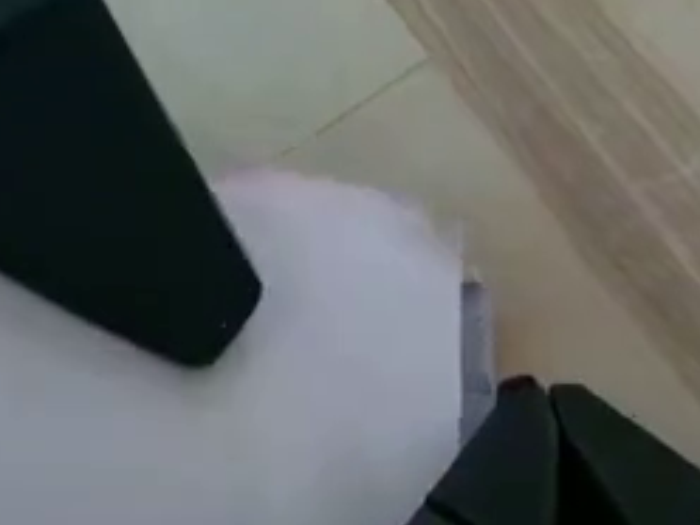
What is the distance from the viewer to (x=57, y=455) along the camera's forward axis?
0.10 meters

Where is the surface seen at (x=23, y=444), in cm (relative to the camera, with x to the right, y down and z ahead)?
(-3.4, 1.9, 10.0)

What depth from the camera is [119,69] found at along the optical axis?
81mm

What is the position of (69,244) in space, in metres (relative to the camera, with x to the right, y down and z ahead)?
(-0.024, -0.002, 0.082)

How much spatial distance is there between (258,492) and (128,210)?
32mm

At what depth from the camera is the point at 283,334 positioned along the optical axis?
0.10 m

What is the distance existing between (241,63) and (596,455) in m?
0.07

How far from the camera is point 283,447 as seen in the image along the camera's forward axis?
96 millimetres

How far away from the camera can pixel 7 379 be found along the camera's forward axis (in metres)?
0.10

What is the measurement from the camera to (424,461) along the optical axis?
0.305 ft

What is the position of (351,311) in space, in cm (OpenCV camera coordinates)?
(0.0, 0.5, 9.9)

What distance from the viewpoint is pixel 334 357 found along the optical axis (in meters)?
0.10

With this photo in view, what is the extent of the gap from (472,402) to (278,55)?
55 millimetres

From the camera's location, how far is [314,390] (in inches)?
3.83

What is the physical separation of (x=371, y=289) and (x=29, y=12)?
1.70 inches

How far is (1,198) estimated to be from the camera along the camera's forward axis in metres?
0.08
